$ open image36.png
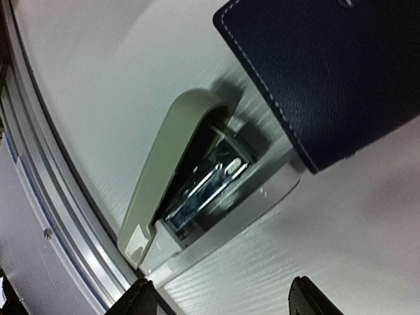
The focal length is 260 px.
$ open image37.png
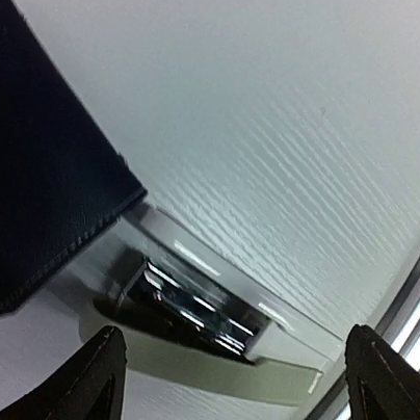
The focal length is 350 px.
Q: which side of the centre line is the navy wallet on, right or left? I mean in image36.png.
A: right
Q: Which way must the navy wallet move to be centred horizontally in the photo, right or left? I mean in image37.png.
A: right
